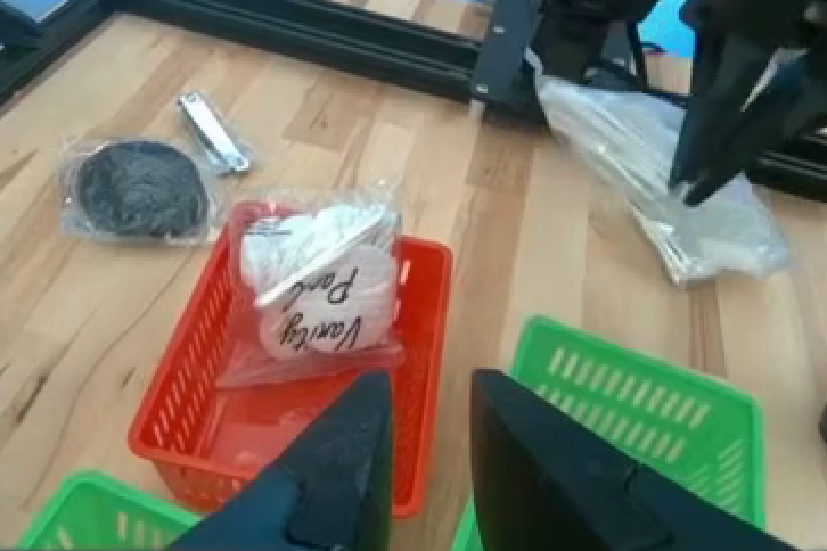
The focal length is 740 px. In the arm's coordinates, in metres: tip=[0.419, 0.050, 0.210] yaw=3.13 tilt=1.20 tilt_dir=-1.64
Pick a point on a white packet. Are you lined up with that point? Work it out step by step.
White packet: pixel (317, 292)
Spot straight below the gripper: below the image
Offset right in the image ≈ -0.016 m
Offset up in the image ≈ 0.188 m
Image right, in the arm's axes = (cos(yaw), sin(yaw)) = (cos(3.13), sin(3.13)) = (-1.000, 0.012)
Image up, in the arm's axes = (-sin(yaw), cos(yaw)) = (-0.012, -1.000)
Move = offset right × image right + offset up × image up = -0.016 × (-1.000, 0.012) + 0.188 × (-0.012, -1.000) = (0.014, -0.188) m
New position = tip + move = (0.419, 0.050) + (0.014, -0.188) = (0.433, -0.138) m
Distance to move = √(0.014² + (-0.188)²) = 0.189 m
Lined up (within 0.02 m)? 0.189 ≥ 0.02, so no
